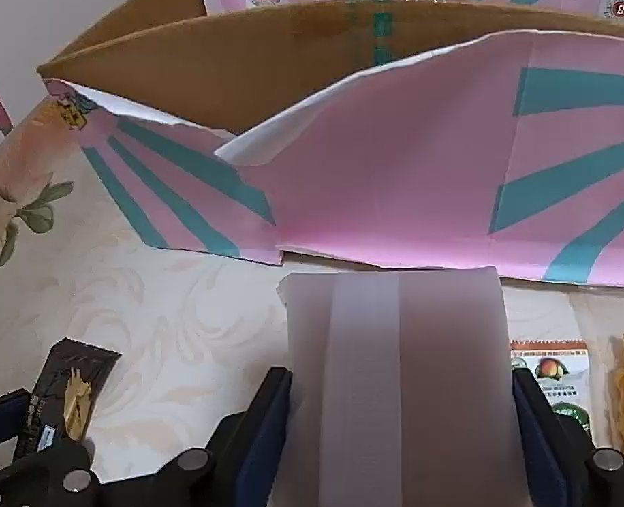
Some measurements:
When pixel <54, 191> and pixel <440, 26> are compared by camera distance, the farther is pixel <54, 191>.
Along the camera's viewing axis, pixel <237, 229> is 164 mm out.
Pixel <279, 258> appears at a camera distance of 168 mm.
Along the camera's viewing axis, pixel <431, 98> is 92 mm out.
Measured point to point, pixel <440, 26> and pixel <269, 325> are 116 mm apart.
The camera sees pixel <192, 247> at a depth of 185 mm.
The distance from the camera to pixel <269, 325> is 156 mm.
